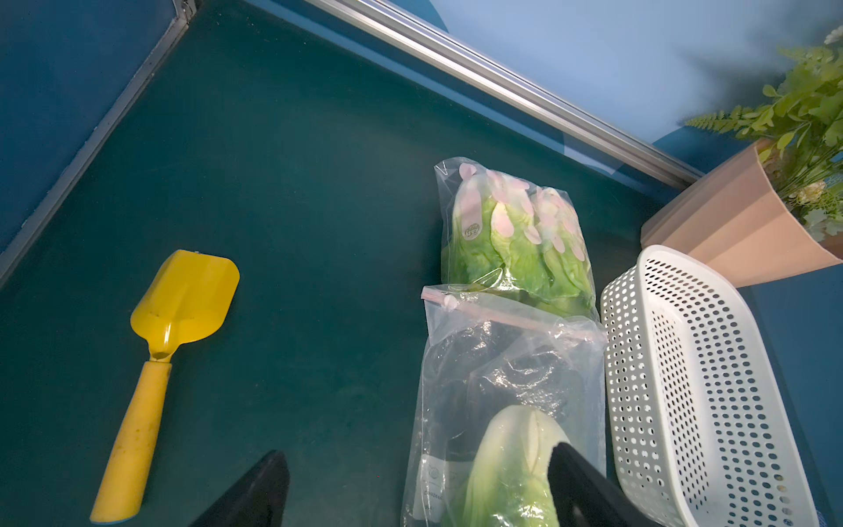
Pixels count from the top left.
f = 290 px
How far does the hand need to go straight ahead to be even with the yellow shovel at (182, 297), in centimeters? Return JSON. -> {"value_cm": 14.6}
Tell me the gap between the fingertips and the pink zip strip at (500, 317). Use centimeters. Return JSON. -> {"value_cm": 22.4}
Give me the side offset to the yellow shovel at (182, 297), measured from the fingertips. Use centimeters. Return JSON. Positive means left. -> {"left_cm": 18.7}
